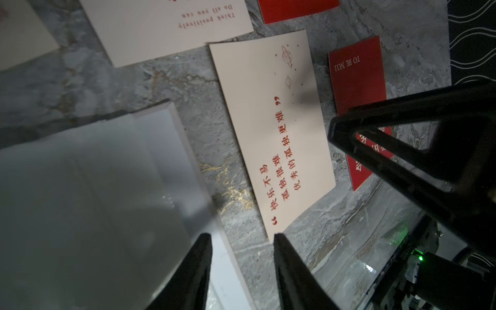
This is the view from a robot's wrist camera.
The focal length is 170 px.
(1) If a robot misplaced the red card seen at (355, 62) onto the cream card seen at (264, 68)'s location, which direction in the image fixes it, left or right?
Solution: right
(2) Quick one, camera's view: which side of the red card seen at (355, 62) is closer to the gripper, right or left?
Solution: left
